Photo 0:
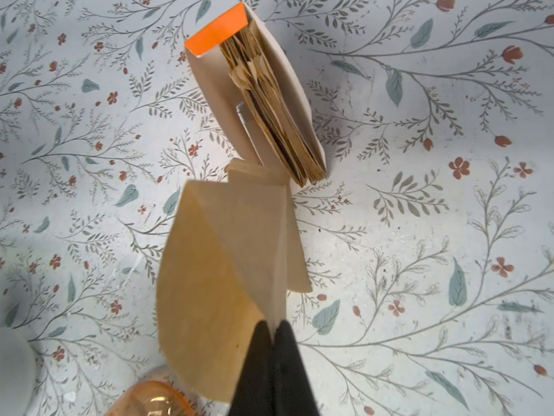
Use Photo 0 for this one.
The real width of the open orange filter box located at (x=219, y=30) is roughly 6.7 centimeters.
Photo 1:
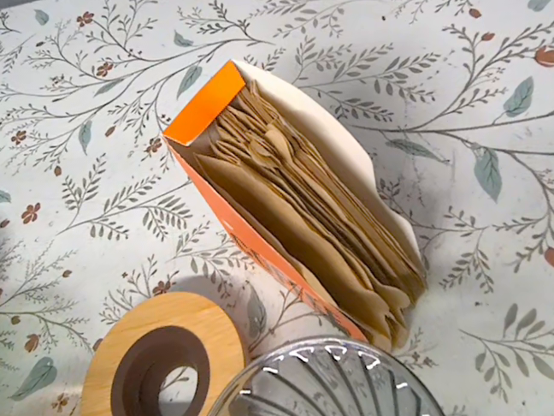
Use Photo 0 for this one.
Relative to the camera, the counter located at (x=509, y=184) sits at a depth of 24.5 centimeters.
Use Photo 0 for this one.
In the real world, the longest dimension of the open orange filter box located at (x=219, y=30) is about 14.9 centimeters.
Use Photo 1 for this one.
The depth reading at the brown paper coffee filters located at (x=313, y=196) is 28.5 centimeters.
